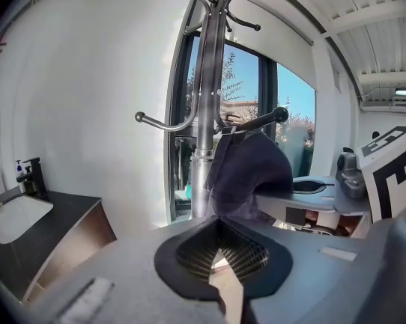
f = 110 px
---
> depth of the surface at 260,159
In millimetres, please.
118
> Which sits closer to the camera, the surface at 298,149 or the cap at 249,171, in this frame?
cap at 249,171
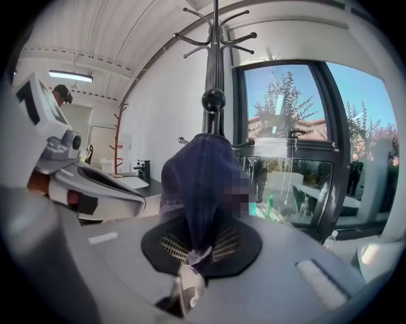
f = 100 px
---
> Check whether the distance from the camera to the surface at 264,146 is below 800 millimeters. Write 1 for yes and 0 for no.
1
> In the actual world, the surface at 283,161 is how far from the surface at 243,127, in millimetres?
367
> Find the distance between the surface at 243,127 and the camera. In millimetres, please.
632
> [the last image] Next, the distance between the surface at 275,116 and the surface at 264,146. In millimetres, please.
224
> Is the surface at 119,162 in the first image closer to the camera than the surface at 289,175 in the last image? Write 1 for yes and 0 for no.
1
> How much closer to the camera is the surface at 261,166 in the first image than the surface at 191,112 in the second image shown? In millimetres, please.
459
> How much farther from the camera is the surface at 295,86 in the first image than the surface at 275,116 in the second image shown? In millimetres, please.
237
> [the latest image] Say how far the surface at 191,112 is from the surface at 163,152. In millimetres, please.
387
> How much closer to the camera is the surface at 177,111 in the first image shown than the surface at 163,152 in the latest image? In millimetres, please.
106
